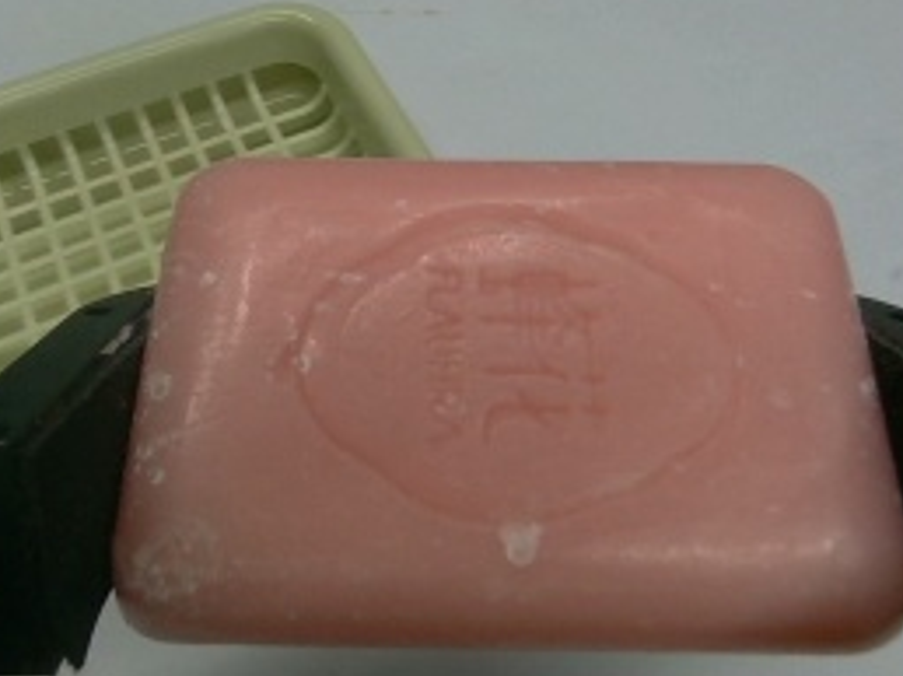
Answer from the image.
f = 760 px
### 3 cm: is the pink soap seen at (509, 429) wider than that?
Yes

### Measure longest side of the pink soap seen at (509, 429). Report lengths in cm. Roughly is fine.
It's about 7 cm long.

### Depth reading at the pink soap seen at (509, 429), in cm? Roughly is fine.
Its depth is about 6 cm.

